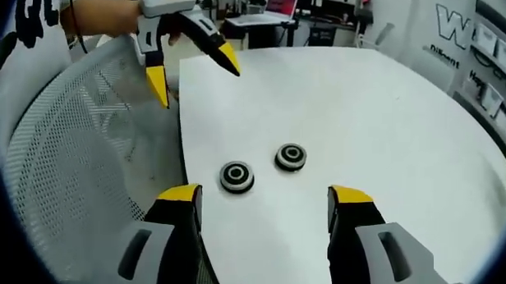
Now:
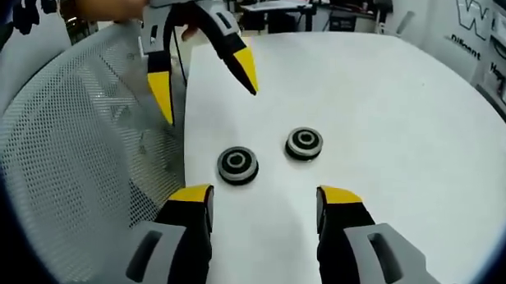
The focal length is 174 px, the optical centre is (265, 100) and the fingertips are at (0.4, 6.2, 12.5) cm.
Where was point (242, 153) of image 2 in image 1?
[241, 167]
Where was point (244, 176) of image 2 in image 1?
[243, 187]
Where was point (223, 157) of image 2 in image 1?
[224, 170]
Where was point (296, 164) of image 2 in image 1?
[285, 174]
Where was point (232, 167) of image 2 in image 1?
[232, 179]
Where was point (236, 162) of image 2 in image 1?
[235, 175]
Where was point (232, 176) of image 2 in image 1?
[233, 187]
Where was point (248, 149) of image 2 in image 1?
[245, 163]
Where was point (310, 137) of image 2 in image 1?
[296, 152]
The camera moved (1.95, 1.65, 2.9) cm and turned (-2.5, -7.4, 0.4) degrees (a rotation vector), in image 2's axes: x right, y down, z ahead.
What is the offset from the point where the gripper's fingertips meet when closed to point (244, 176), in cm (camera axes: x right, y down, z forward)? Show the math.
Match in image 1: (243, 187)
Lens distortion: small
With the camera's turn undone = (243, 187) rotated by (2.5, 7.4, -0.4) degrees = (266, 177)
Parallax in x = 266 - 244 = 22 px
Pixels from centre = 266 - 265 = 1 px
Depth = (focal length · move right - pixels from centre · move ahead) / parallax = (174 · 1.95 - 1 · 2.9) / 22 = (339.3 - 2.9) / 22 = 336.4 / 22 = 15.3 cm
Right of the camera ≈ -2.0 cm
Down from the camera ≈ 7.3 cm
Offset = (right, down, depth) - fingertips = (-2.0, 7.3, 15.3) - (0.4, 6.2, 12.5) = (-2.4, 1.1, 2.8) cm
Between the fingers? no
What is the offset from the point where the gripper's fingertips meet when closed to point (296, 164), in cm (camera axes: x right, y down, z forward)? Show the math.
Match in image 1: (285, 174)
Lens distortion: small
With the camera's turn undone = (285, 174) rotated by (2.5, 7.4, -0.4) degrees = (308, 167)
Parallax in x = 308 - 296 = 12 px
Pixels from centre = 308 - 265 = 43 px
Depth = (focal length · move right - pixels from centre · move ahead) / parallax = (174 · 1.95 - 43 · 2.9) / 12 = (339.3 - 124.7) / 12 = 214.6 / 12 = 17.9 cm
Right of the camera ≈ 3.5 cm
Down from the camera ≈ 7.0 cm
Offset = (right, down, depth) - fingertips = (3.5, 7.0, 17.9) - (0.4, 6.2, 12.5) = (3.1, 0.8, 5.4) cm
Between the fingers? no
